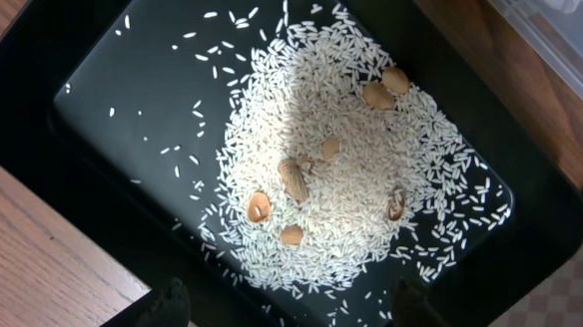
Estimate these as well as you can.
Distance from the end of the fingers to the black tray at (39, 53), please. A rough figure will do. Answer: 7 inches.
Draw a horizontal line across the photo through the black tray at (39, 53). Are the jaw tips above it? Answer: No.
